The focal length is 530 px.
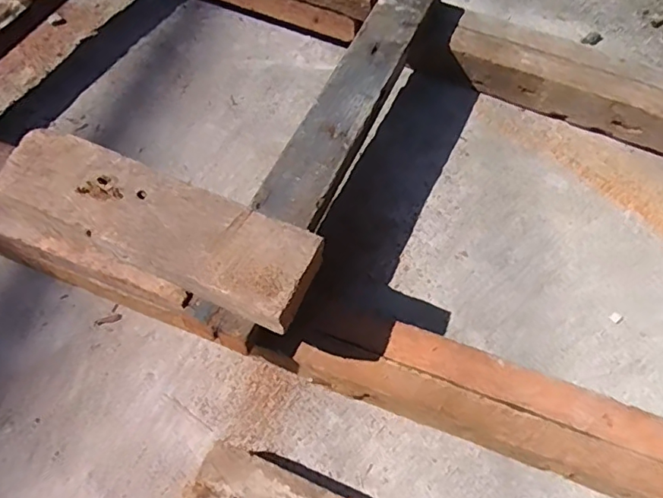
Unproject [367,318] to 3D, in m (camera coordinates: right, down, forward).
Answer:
(0.035, 0.067, 0.515)

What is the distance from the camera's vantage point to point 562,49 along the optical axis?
710mm

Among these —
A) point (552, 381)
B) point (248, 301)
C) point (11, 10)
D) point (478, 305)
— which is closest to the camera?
point (248, 301)

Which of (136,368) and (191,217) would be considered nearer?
(191,217)

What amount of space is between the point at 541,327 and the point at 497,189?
0.183m

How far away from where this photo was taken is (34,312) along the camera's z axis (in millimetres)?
524

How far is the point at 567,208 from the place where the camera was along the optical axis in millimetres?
649

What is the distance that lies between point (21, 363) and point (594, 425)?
524 mm

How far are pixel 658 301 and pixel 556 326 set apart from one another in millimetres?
126

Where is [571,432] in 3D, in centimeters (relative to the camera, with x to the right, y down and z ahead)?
(20.4, 15.5, 46.1)

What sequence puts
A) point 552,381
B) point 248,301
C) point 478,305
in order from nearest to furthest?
point 248,301 < point 552,381 < point 478,305

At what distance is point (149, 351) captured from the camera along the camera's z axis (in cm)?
51.6

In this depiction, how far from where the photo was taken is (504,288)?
584 millimetres

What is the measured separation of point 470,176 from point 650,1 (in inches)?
21.47

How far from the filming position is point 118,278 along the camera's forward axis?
0.465 meters

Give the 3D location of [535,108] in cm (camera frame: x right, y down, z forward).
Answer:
(27.7, -19.1, 72.5)

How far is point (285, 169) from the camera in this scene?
52.9cm

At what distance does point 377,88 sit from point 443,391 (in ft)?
1.103

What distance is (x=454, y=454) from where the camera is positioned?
49.3 cm

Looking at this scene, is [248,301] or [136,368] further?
[136,368]

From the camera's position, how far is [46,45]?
738mm

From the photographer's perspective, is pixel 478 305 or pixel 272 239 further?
pixel 478 305

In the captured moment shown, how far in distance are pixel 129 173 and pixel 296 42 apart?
42.5 cm
